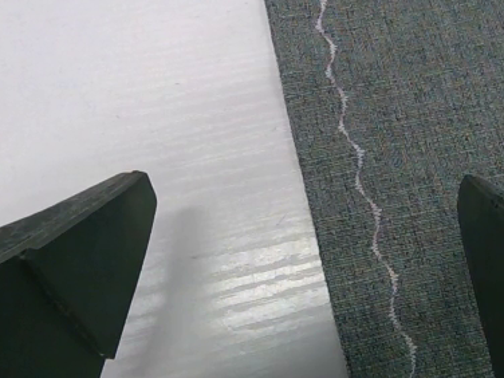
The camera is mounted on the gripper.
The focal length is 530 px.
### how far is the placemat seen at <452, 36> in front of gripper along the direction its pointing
Approx. 0.073 meters

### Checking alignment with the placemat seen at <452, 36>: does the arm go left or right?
Right

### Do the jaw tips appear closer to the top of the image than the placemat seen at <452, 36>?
No

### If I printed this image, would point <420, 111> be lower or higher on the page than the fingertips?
Higher

